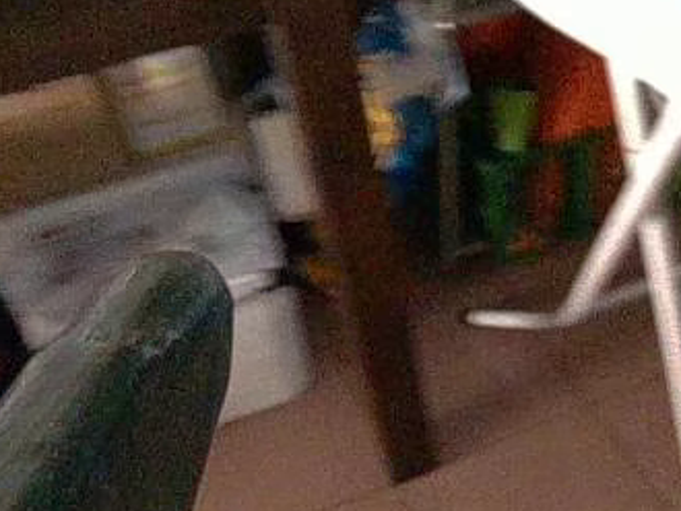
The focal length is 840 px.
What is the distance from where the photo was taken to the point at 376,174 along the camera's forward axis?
0.776 m

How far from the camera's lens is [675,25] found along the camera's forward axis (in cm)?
32.9

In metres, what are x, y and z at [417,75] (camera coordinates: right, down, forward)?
(0.094, -0.218, 1.008)

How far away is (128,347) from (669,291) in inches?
33.22

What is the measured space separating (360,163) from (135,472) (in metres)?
0.698

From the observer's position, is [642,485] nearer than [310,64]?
No

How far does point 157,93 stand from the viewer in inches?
46.71

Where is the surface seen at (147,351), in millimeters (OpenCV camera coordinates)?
(-17, 9, 79)

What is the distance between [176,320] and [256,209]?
41.02 inches

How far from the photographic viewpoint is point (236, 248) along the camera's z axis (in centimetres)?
107.0

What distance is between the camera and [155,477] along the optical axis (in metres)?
0.078

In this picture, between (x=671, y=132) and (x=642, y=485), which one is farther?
(x=642, y=485)

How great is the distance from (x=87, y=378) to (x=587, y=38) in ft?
1.267

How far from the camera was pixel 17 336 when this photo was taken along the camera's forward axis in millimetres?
1298

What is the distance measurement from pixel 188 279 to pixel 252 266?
95.3cm

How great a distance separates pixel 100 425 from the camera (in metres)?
0.070

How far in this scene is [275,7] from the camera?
65.2 cm

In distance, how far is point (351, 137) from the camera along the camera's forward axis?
2.441 ft

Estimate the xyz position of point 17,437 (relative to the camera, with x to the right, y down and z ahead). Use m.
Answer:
(-0.025, 0.014, 0.068)

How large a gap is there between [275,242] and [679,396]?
523 mm
